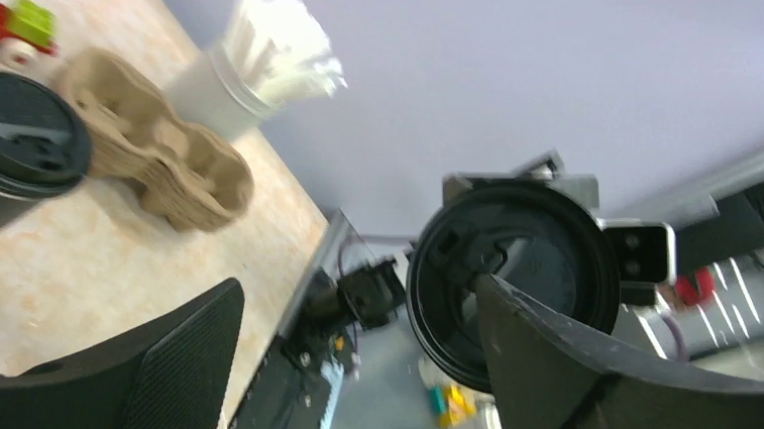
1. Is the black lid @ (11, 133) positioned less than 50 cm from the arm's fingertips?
Yes
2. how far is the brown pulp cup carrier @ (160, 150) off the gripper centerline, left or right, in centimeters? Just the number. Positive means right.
-19.8
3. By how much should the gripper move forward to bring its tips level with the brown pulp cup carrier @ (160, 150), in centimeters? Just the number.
25.6
